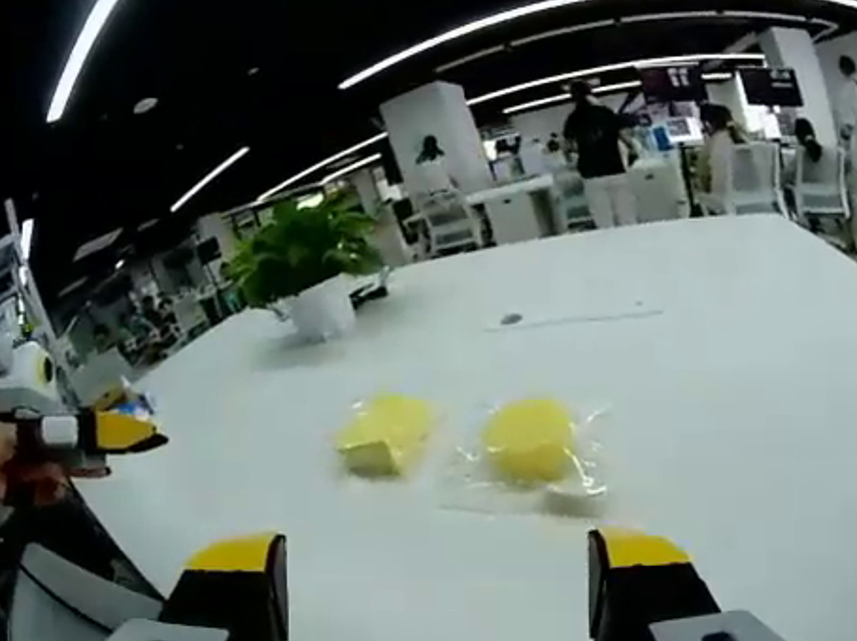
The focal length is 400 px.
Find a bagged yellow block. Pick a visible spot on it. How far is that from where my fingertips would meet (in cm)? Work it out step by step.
Where the fingertips would meet: pixel (469, 526), depth ≈ 12.8 cm
Bagged yellow block: pixel (382, 443), depth ≈ 38.9 cm
Ahead = object depth − fingertip depth = 38.9 − 12.8 = 26.1 cm
Right of the fingertips ≈ -6.5 cm
Down from the fingertips ≈ 2.4 cm
Total distance = √(ahead² + right² + down²) = √(26.1² + (-6.5)² + 2.4²) = 27.0 cm
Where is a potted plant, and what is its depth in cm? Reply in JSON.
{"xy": [293, 264], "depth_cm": 77.2}
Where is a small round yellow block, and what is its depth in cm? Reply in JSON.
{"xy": [529, 434], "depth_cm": 33.1}
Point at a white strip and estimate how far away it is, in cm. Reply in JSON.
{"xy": [440, 40], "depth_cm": 325.9}
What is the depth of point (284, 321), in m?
1.28
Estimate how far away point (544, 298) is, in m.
0.70
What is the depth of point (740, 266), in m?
0.55
